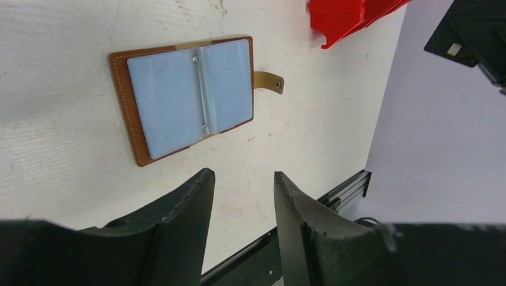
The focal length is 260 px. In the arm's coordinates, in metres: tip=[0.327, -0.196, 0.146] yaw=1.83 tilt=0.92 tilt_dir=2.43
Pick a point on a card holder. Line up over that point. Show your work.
Card holder: at (185, 83)
Spot straight below the gripper: (141, 124)
Offset right in the image ≈ 0.050 m
Offset up in the image ≈ 0.029 m
Image right, in the arm's axes = (cos(yaw), sin(yaw)) = (cos(1.83), sin(1.83)) = (-0.256, 0.967)
Image up, in the arm's axes = (-sin(yaw), cos(yaw)) = (-0.967, -0.256)
Move = offset right · image right + offset up · image up = 0.050 · (-0.256, 0.967) + 0.029 · (-0.967, -0.256) = (-0.041, 0.041) m
Goal = tip + move = (0.327, -0.196) + (-0.041, 0.041) = (0.286, -0.155) m
Length of the move = √((-0.041)² + 0.041²) = 0.058 m
Lined up before the move (within 0.02 m)? 0.058 ≥ 0.02, so no
